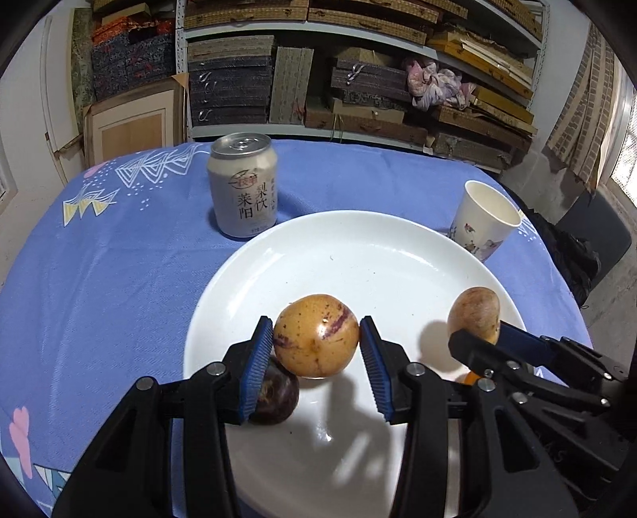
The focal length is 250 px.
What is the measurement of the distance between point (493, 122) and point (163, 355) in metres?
1.50

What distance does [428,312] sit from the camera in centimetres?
18.8

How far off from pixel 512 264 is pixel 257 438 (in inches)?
13.73

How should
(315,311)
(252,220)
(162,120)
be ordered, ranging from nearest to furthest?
(315,311) → (252,220) → (162,120)

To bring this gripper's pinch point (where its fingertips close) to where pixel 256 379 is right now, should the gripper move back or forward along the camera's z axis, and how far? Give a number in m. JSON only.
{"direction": "back", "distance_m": 0.046}

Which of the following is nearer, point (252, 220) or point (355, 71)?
point (252, 220)

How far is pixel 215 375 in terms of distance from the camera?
72 mm

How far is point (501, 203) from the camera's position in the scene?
205mm

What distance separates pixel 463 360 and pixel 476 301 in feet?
0.12

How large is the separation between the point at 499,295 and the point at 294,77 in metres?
1.14

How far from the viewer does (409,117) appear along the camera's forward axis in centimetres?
101.8

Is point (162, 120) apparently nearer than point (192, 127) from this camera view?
Yes

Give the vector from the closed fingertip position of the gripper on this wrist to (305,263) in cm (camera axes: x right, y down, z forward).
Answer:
(-0.7, -3.4, 7.1)

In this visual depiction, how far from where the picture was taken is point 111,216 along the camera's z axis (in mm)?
235

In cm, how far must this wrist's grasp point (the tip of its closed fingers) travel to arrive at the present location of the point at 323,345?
2.6

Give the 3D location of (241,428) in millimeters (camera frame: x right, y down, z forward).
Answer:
(-42, 94, 112)

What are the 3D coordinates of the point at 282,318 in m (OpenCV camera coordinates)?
(-0.016, 0.027, 0.117)

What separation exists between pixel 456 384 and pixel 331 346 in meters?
0.06

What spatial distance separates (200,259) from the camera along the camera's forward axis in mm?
211

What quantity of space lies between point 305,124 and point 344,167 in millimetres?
869

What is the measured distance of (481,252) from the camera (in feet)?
0.67

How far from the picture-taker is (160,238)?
0.727 feet

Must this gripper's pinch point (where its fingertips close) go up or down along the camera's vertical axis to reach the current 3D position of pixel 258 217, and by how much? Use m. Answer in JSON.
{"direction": "up", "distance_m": 0.076}

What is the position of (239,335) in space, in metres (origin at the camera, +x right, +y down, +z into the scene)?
(-0.050, 0.049, 0.153)

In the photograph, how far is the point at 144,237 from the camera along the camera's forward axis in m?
0.22

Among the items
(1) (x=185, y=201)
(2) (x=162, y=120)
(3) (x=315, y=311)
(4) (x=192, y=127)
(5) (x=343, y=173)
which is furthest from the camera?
(4) (x=192, y=127)

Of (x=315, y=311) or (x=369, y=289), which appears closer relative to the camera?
(x=315, y=311)
